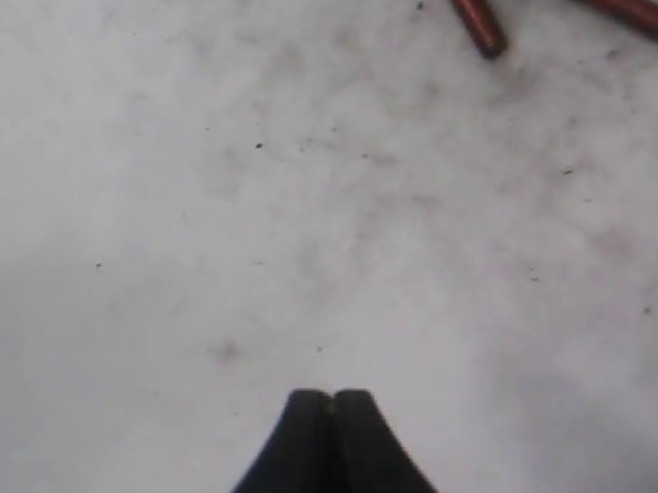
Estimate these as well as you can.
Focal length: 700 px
At what distance from the camera does the spot at pixel (621, 345) appear? Round it. 8 inches
What's nearer the camera in this picture, the spot at pixel (20, 147) or the spot at pixel (365, 180)? the spot at pixel (365, 180)
How much distance separates the camera from the spot at pixel (181, 375)? Round it. 10 inches
Guess how far the spot at pixel (203, 151) is from the lens. Round it. 10 inches
What's the camera's distance to the spot at pixel (220, 292)? Round it. 10 inches
What depth would a depth sensor at the camera report for the spot at pixel (58, 166)? Round it. 11 inches
